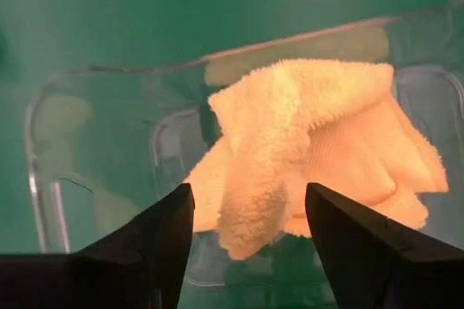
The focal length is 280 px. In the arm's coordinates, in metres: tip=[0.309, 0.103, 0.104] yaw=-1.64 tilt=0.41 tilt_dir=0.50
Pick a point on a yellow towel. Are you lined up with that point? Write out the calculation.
Yellow towel: at (293, 150)
Going straight down, the gripper lands at: (255, 196)
Offset right in the image ≈ 0.017 m
Offset up in the image ≈ 0.020 m
Image right, in the arm's axes = (cos(yaw), sin(yaw)) = (cos(-1.64), sin(-1.64)) = (-0.069, -0.998)
Image up, in the arm's axes = (-sin(yaw), cos(yaw)) = (0.998, -0.069)
Move = offset right × image right + offset up × image up = 0.017 × (-0.069, -0.998) + 0.020 × (0.998, -0.069) = (0.019, -0.018) m
Goal = tip + move = (0.309, 0.103) + (0.019, -0.018) = (0.328, 0.085) m
Distance to move = √(0.019² + (-0.018)²) = 0.026 m
Lined up (within 0.02 m)? 0.026 ≥ 0.02, so no
